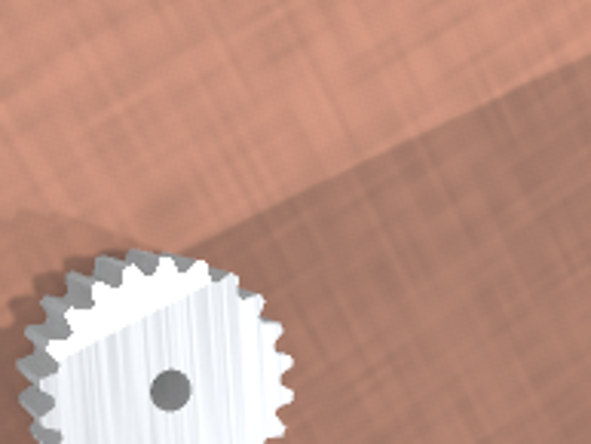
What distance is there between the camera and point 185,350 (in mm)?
193

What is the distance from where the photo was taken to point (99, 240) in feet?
0.68

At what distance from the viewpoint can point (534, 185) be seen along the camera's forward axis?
23.6 cm

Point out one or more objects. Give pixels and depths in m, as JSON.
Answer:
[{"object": "gear", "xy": [117, 372], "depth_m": 0.189}]

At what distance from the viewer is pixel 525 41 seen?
0.766 feet

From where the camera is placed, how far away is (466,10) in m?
0.23
